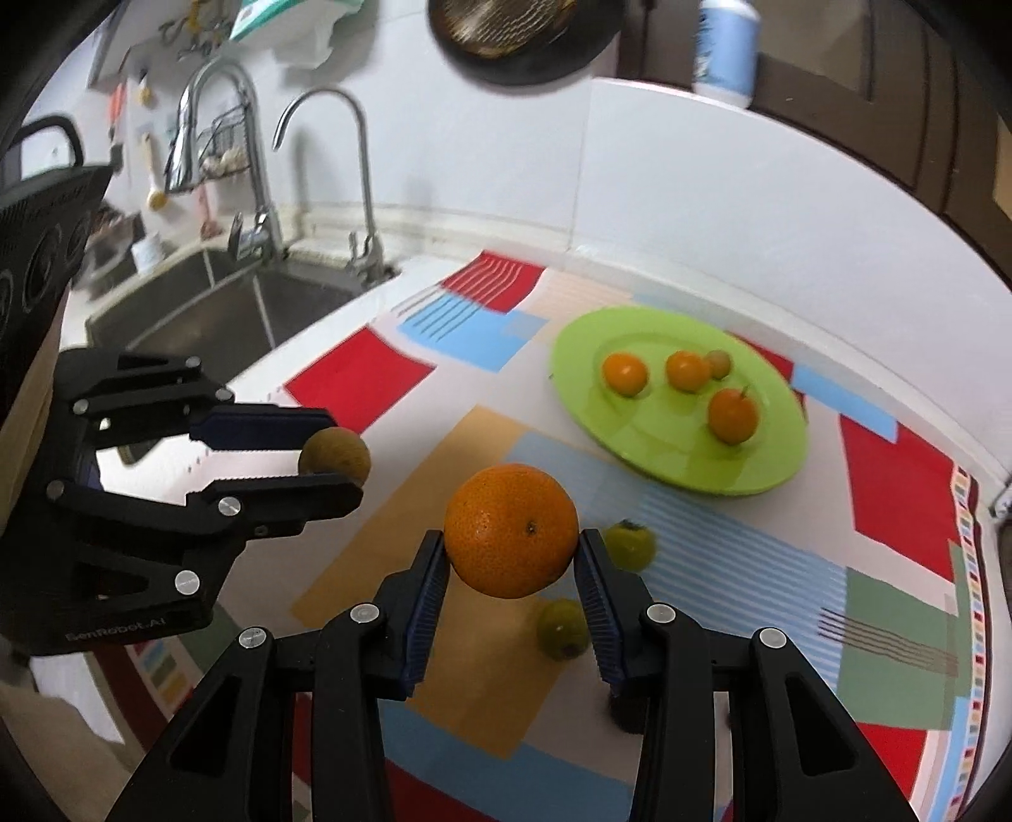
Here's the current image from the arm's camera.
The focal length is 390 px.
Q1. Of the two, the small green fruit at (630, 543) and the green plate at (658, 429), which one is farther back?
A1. green plate

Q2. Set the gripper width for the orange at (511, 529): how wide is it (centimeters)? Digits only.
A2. 3.7

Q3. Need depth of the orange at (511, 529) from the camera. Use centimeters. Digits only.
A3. 9.6

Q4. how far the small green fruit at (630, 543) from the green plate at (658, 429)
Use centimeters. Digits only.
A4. 11.0

